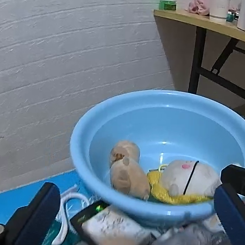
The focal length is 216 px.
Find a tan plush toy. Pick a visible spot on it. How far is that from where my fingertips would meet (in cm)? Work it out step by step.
Where the fingertips would meet: pixel (135, 182), depth ≈ 13.1 cm
Tan plush toy: pixel (126, 170), depth ≈ 27.6 cm
Ahead = object depth - fingertip depth = 27.6 - 13.1 = 14.5 cm
Right of the fingertips ≈ -1.2 cm
Down from the fingertips ≈ 2.3 cm
Distance = √(ahead² + right² + down²) = √(14.5² + (-1.2)² + 2.3²) = 14.7 cm
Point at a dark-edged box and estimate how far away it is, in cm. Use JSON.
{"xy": [114, 234], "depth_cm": 20.5}
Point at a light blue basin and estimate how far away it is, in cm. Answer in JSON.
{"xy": [100, 119], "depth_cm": 32.3}
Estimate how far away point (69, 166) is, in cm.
92.2
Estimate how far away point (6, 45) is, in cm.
54.5
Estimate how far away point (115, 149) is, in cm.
31.3
